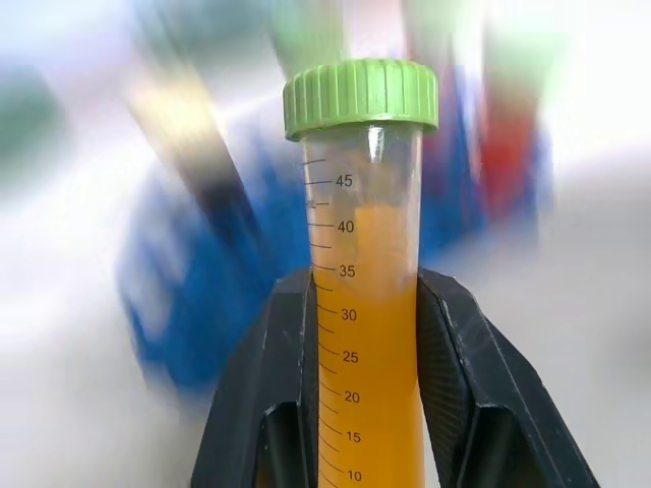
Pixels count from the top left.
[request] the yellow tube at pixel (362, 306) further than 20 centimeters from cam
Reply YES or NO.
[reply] NO.
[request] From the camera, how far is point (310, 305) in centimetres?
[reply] I'd say 8.3 centimeters.
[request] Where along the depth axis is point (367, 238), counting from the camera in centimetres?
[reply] Roughly 8.3 centimeters from the viewpoint.
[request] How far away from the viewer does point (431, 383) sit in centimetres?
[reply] I'd say 7.9 centimeters.
